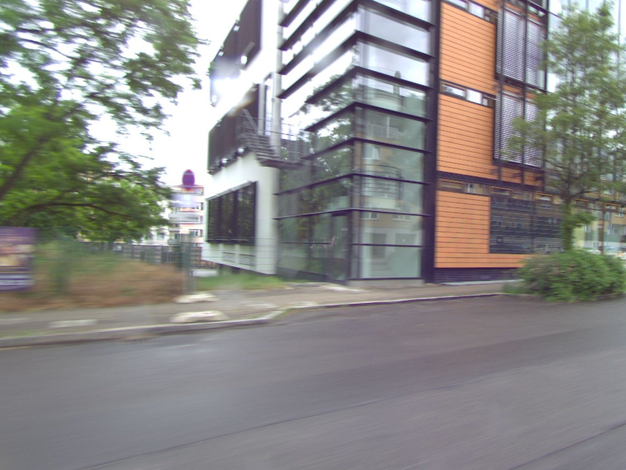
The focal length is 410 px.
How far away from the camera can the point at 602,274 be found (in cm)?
1104

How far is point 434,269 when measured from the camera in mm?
14380

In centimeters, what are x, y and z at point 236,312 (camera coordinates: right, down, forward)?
(-156, 154, 859)

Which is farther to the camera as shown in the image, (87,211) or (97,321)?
(87,211)

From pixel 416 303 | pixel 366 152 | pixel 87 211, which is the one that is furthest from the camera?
pixel 87 211

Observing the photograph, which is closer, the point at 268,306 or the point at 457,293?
the point at 268,306

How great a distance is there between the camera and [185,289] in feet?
32.6

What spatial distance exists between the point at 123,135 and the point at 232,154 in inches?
233

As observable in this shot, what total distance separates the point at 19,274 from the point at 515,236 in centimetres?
1587

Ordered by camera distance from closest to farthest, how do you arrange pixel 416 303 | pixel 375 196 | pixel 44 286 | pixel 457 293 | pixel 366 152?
pixel 44 286, pixel 416 303, pixel 457 293, pixel 375 196, pixel 366 152

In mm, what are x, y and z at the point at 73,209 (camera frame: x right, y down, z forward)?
(-11219, -1160, 20324)

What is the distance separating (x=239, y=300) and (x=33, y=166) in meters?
12.5

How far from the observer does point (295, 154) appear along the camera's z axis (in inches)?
759

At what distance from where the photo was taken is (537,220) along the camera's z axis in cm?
1682

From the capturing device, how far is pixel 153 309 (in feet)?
29.0

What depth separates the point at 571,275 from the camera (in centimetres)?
1086

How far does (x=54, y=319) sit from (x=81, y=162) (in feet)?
44.4

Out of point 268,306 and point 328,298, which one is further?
point 328,298

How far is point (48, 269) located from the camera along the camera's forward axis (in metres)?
10.7

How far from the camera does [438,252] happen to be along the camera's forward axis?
14297 mm

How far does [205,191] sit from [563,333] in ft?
22.4

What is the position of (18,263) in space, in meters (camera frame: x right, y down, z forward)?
(-5.71, 0.55, 8.51)

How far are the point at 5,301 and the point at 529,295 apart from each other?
12.6 meters
